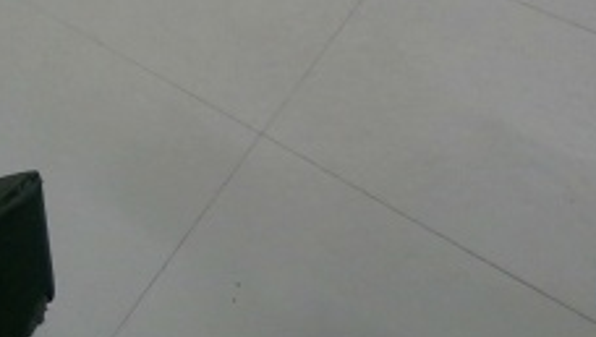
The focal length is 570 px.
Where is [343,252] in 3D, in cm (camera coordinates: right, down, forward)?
(1.4, 2.6, 17.8)

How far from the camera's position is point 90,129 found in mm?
203

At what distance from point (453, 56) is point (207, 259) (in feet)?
0.364

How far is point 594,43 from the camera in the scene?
201 mm

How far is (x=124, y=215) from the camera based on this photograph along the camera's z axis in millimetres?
189

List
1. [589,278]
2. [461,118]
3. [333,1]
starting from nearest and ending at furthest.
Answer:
[589,278] < [461,118] < [333,1]

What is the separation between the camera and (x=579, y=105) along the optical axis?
192mm

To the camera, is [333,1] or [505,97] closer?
[505,97]

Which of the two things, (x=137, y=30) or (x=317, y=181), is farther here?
(x=137, y=30)

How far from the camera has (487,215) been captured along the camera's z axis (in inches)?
7.07

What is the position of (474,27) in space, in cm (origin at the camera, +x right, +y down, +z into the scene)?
(6.3, -5.1, 20.7)

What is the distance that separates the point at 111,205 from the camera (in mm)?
191

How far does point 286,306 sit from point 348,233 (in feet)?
0.099

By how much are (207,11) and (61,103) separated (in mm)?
66

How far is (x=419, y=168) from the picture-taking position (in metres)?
0.188

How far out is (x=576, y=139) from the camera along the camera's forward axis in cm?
18.8

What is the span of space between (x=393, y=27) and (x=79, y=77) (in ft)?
0.392

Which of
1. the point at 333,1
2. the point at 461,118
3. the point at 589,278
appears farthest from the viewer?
the point at 333,1

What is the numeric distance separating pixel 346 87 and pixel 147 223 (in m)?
0.083

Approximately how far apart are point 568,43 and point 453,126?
5.3cm

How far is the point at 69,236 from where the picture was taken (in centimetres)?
18.7

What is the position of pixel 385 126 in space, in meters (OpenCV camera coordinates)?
(0.029, -0.014, 0.194)
